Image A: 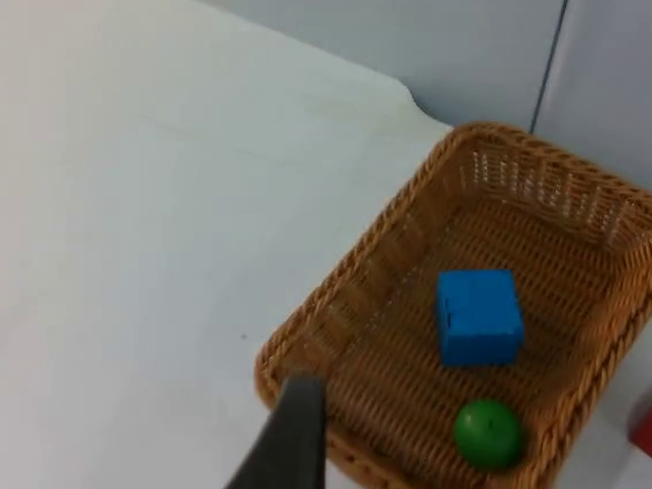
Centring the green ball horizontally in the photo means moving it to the left.
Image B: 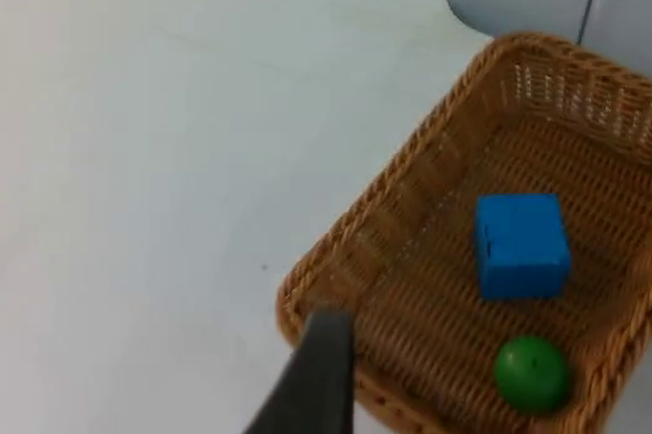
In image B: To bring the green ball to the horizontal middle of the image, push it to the left.
